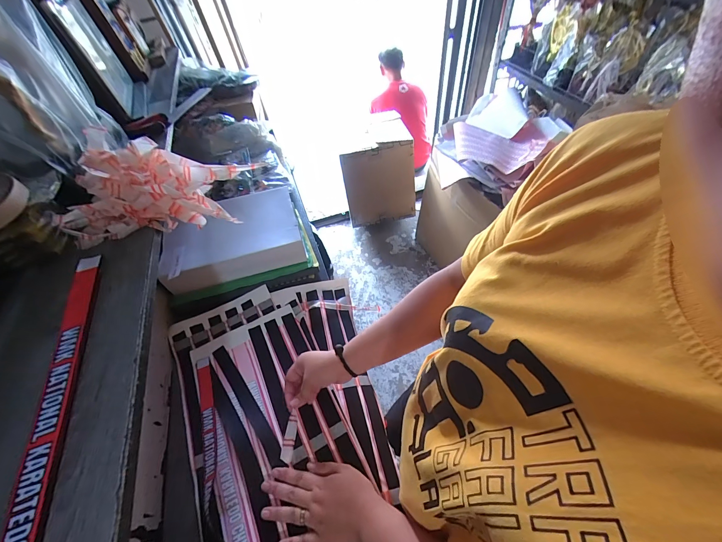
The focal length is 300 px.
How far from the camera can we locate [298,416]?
485 mm

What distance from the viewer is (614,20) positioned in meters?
1.000

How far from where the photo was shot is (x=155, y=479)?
0.449 metres

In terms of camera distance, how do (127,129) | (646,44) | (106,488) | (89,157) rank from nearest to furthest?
1. (106,488)
2. (89,157)
3. (127,129)
4. (646,44)

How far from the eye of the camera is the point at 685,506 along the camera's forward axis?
0.138 m

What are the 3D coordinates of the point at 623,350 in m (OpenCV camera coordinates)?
(0.149, 0.045, 0.172)

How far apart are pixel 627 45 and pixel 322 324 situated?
1.213 m

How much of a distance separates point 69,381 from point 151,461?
271mm

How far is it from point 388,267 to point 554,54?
111.5 centimetres

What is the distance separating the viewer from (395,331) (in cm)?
46.5

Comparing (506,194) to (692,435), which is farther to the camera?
(506,194)

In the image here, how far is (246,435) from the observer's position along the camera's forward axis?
49.5 centimetres

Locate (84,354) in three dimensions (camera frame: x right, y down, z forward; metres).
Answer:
(-0.267, 0.080, 0.294)

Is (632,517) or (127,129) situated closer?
(632,517)

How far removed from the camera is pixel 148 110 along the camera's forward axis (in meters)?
0.689

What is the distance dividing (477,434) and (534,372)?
0.075m

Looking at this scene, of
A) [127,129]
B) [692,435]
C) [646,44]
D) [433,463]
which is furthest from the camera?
[646,44]

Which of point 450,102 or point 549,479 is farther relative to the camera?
point 450,102

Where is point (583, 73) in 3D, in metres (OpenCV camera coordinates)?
(0.749, -0.666, 1.025)

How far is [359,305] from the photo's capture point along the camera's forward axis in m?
1.548

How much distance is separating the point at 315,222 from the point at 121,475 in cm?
172.7

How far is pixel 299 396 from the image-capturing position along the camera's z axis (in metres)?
0.482

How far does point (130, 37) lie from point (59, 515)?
1.099m
